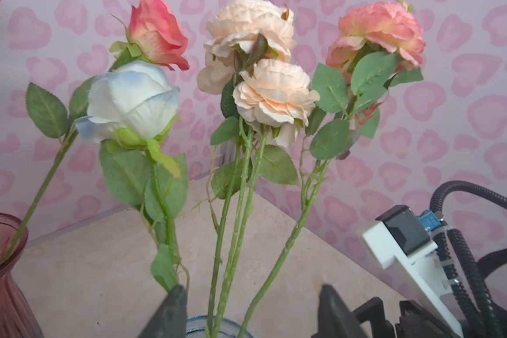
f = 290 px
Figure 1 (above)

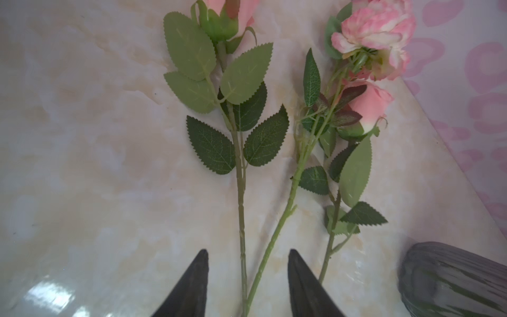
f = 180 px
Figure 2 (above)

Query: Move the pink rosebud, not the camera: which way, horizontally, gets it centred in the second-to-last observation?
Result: Right
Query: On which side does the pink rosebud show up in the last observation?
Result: Right
